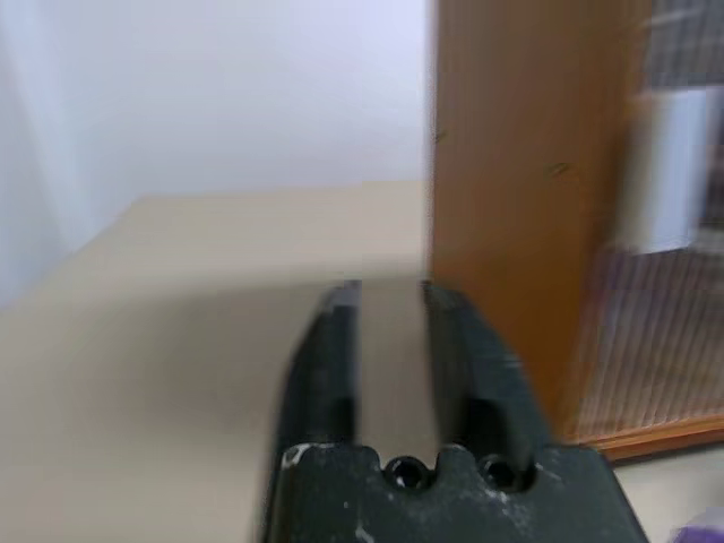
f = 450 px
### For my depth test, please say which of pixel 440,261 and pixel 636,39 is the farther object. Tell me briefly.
Out of pixel 440,261 and pixel 636,39, the one further from the camera is pixel 440,261.

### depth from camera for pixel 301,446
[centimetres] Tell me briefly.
The estimated depth of pixel 301,446 from the camera is 6.1 cm.

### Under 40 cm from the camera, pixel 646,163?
Yes.

